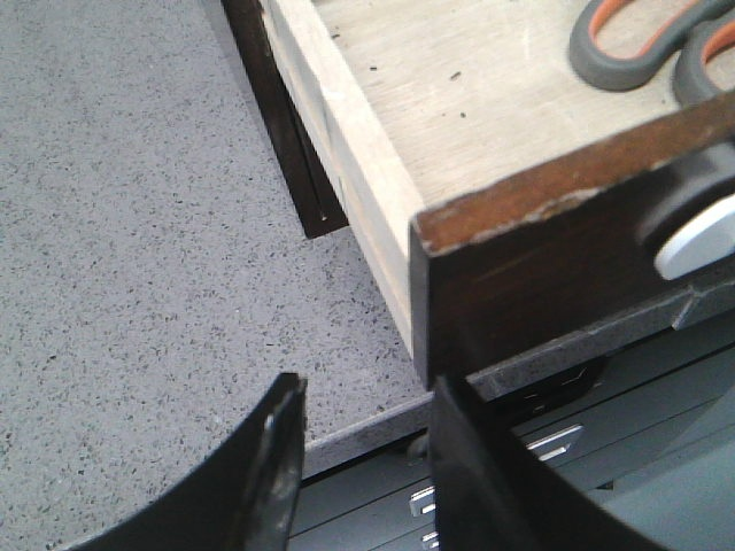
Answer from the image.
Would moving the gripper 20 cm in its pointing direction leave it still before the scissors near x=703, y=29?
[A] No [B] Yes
A
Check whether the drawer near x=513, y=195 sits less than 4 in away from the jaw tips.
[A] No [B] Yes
B
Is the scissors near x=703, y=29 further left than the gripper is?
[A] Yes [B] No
B
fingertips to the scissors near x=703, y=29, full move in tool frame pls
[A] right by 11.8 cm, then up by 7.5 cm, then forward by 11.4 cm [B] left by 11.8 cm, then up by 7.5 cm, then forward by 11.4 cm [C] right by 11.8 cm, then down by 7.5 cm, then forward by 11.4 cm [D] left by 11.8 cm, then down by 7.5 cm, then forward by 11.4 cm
A
